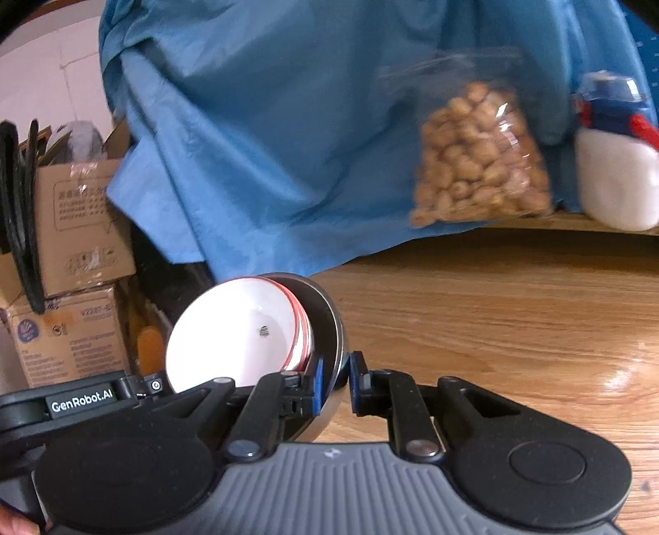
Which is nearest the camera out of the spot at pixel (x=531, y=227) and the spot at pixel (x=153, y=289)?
the spot at pixel (x=531, y=227)
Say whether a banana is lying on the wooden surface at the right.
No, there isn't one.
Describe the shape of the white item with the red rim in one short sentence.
It is round.
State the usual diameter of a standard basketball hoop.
18 inches (about 46 cm)
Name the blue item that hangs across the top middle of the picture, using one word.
Cloth
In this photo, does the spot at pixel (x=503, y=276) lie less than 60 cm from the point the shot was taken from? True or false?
true
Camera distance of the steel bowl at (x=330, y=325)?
about 15.3 cm
